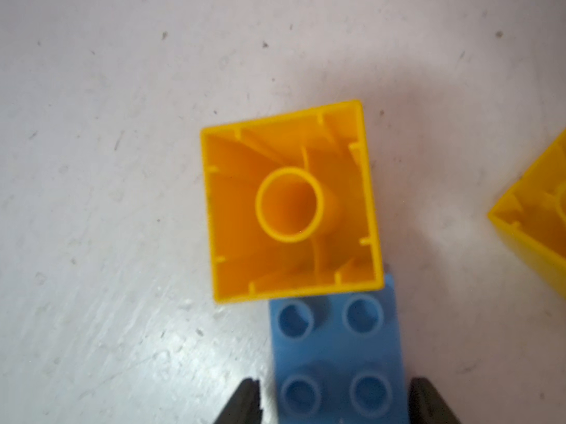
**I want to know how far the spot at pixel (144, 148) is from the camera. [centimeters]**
Close to 12.3 centimeters.

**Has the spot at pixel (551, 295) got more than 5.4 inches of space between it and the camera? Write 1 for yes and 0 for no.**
0

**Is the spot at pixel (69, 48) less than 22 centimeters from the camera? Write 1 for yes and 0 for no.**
1

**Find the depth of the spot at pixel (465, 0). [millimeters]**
I'd estimate 94 millimeters.

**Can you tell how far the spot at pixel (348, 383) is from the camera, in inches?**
Looks like 3.3 inches.

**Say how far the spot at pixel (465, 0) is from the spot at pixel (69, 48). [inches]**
My estimate is 5.3 inches.

